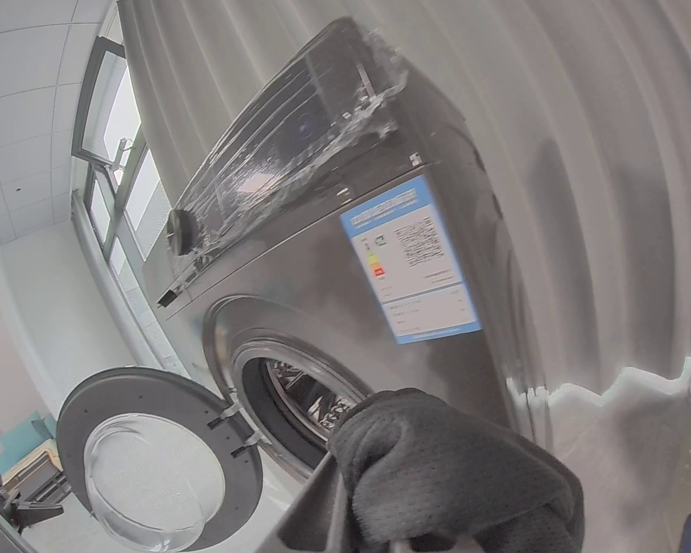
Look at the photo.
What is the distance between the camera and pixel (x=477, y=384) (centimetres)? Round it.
Roughly 18 cm
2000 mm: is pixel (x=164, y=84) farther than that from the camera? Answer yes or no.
No
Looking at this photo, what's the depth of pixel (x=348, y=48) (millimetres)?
Roughly 145 mm
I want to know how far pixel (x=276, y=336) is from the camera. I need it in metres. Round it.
Roughly 0.32 m
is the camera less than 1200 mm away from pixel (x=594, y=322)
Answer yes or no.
Yes
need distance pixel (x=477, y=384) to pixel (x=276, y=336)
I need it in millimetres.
Roughly 225 mm
